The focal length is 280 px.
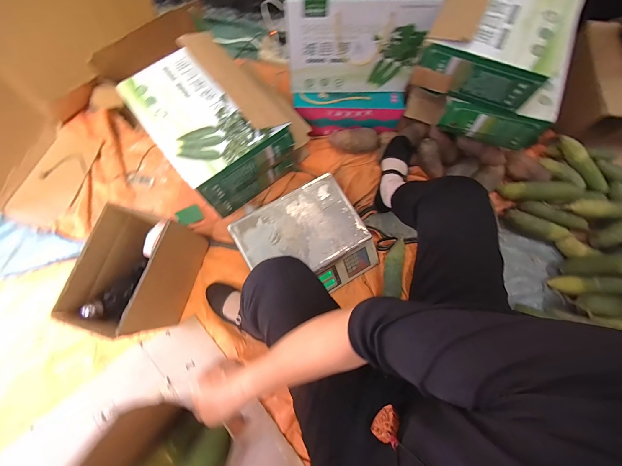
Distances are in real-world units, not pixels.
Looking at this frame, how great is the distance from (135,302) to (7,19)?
0.839m

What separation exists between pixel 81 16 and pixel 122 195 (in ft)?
1.746

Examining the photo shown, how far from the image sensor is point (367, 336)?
11.85 inches

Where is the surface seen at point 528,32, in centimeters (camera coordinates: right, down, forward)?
(46.6, -43.0, 60.6)

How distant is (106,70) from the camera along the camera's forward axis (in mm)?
836

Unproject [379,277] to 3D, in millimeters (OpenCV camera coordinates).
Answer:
(207, 135, 857)

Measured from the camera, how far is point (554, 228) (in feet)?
2.871

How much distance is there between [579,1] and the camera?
0.634 m

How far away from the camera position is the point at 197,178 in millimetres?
627

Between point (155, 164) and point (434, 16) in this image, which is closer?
point (434, 16)

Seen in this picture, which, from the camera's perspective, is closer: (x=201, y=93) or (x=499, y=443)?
(x=499, y=443)

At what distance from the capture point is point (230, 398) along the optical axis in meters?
0.363

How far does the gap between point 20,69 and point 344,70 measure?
0.915 meters

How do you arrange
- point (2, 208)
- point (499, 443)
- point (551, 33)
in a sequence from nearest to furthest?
1. point (499, 443)
2. point (551, 33)
3. point (2, 208)

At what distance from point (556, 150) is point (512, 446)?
1.145m

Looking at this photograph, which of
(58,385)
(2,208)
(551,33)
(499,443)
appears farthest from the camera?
(2,208)

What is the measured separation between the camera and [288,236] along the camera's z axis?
2.550ft

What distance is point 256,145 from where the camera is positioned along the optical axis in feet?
2.140

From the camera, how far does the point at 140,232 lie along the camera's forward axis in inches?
27.95

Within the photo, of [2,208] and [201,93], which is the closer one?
[201,93]

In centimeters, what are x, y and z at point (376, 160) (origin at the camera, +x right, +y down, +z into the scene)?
(22.1, -24.6, 95.9)

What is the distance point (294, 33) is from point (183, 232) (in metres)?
0.549

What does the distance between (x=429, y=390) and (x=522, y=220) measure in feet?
2.766
